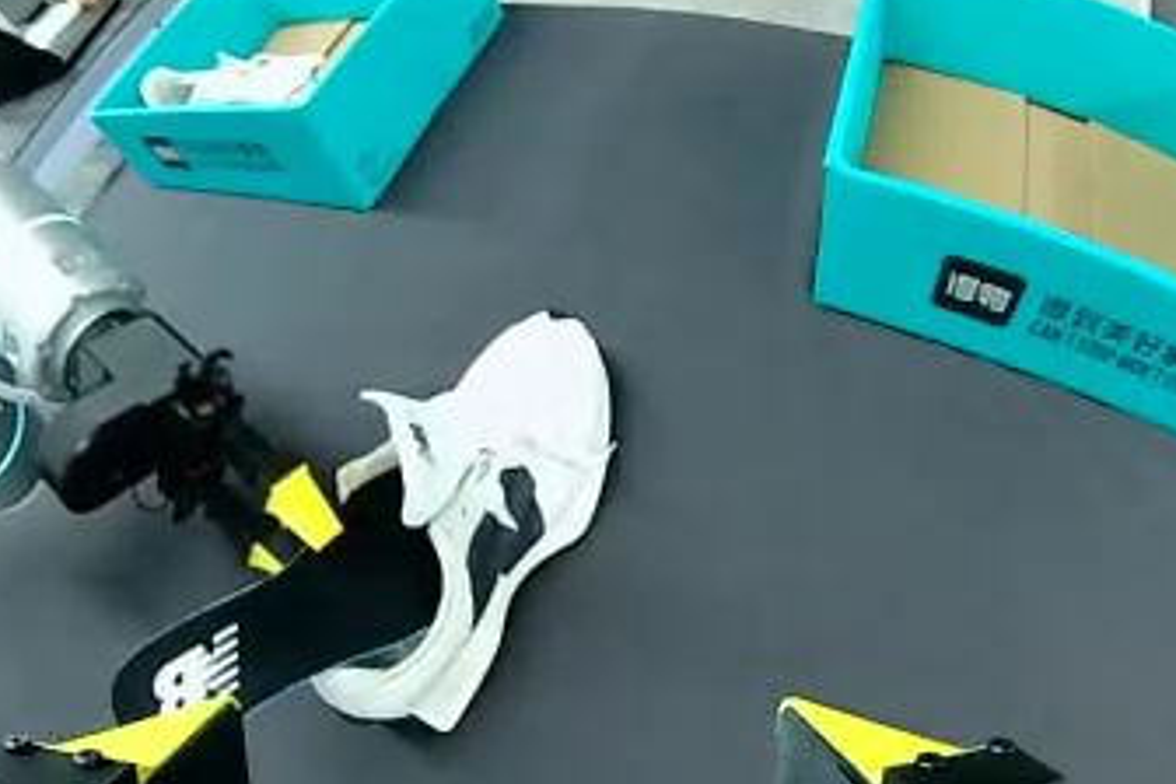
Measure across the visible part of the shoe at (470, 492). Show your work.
True size ≈ 25.5 cm
Opposite edges: (438, 729), (490, 344)
Size in the image = √((490 - 438)² + (729 - 344)²) = 388 px
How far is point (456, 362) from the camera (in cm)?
55.5
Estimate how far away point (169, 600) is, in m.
0.550
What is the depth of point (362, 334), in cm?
59.5
